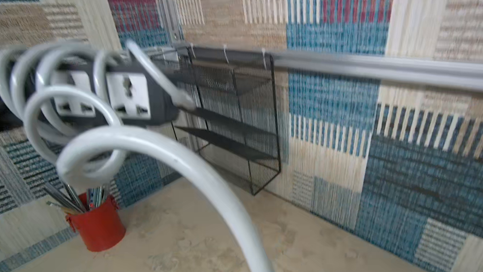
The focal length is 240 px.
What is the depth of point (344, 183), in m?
0.61
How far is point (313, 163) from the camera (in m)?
0.65
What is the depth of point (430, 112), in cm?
42.7
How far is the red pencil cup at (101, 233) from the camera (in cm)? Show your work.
Physical span ≈ 10.9 cm
Opposite edges: (91, 210), (108, 249)
Span in the image = sqrt((108 - 91)^2 + (249 - 210)^2) = 43 px
Depth = focal length * physical span / span in the image = 240 * 10.9 / 43 = 60.8 cm
